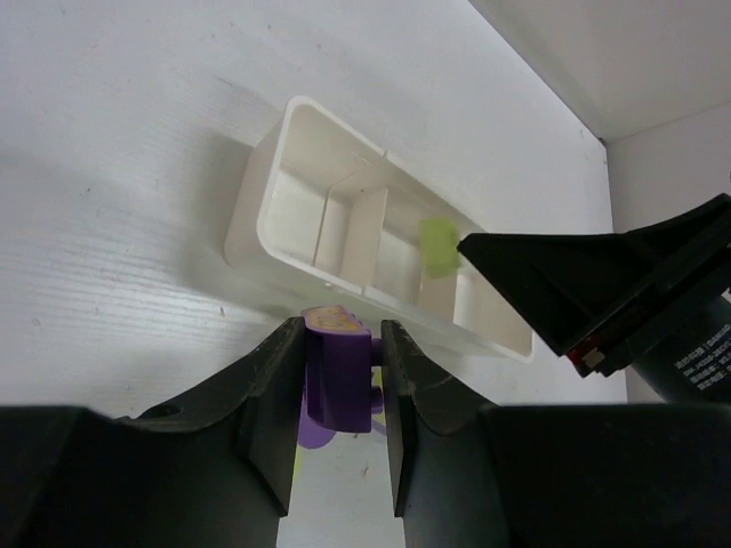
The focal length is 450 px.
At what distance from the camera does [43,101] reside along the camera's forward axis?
0.214m

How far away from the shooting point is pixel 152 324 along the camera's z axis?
0.233 meters

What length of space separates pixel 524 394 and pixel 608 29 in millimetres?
490

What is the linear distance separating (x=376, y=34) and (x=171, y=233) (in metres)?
0.270

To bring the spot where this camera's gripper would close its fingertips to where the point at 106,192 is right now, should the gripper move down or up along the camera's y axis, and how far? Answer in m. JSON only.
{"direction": "up", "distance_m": 0.061}

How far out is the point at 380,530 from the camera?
31.6cm

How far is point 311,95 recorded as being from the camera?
1.091 ft

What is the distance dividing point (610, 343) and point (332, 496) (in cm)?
19.6

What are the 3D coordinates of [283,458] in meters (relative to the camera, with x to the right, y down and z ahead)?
(-0.018, 0.039, 0.097)

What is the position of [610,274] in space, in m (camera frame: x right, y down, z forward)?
(0.117, -0.003, 0.213)

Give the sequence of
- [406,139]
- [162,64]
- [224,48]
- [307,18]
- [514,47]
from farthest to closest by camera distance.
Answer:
[514,47] → [406,139] → [307,18] → [224,48] → [162,64]

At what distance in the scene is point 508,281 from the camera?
23.3cm

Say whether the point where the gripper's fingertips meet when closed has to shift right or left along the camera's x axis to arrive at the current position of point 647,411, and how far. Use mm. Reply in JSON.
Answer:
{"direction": "right", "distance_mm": 27}

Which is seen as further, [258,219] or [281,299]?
[281,299]

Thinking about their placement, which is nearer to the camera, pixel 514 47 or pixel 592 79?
pixel 514 47

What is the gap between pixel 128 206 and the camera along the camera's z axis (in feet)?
0.765

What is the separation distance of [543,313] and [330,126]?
159mm

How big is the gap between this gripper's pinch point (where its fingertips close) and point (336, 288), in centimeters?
10.4

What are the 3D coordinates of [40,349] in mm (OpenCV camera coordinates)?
(-147, 31, 199)

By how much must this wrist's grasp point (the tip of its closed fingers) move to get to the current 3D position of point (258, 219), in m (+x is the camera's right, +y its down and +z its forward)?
(-0.047, -0.046, 0.067)

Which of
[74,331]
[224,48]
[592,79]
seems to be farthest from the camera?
[592,79]

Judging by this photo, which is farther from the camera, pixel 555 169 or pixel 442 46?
pixel 555 169

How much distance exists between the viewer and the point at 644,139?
31.33 inches

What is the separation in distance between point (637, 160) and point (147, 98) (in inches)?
32.64

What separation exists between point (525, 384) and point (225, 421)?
1.537 feet

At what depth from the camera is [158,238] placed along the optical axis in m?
0.241

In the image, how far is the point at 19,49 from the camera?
0.210m
